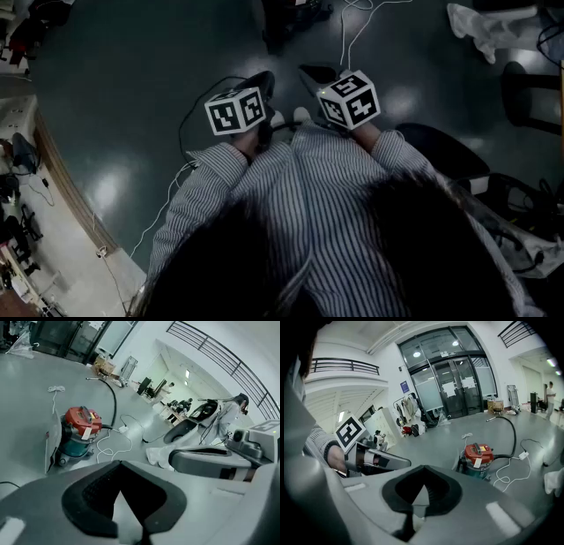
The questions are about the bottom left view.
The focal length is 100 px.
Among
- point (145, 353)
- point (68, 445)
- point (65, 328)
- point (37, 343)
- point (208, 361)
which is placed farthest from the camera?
point (145, 353)

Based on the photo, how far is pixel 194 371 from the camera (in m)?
4.398

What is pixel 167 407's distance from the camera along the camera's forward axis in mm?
4063

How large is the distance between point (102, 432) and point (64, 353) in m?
2.474

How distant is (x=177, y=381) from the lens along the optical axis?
761.8cm

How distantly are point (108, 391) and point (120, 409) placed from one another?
667 millimetres

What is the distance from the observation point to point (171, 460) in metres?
0.139

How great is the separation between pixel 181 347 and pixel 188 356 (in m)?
0.468

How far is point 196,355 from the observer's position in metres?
3.048

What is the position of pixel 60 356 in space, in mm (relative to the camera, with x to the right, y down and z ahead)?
(-1975, -1914, 1632)

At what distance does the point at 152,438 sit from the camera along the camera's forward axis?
2157mm

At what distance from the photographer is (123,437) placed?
1.508m

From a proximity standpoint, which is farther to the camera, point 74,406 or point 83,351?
point 83,351

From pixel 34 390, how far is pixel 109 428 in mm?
1061

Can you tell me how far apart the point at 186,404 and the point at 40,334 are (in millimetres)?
5682

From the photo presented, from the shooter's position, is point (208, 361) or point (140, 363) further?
point (140, 363)

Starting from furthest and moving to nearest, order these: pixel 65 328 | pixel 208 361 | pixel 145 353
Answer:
pixel 145 353 > pixel 208 361 > pixel 65 328

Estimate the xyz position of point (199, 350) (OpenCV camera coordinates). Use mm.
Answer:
(2419, -2909, 2917)

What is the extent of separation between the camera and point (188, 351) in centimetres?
308.7

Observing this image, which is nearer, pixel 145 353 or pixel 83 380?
pixel 83 380

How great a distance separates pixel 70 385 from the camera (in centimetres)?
132.6

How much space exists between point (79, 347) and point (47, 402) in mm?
2272

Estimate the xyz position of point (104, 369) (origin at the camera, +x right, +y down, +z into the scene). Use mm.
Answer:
(-1033, -1944, 2602)
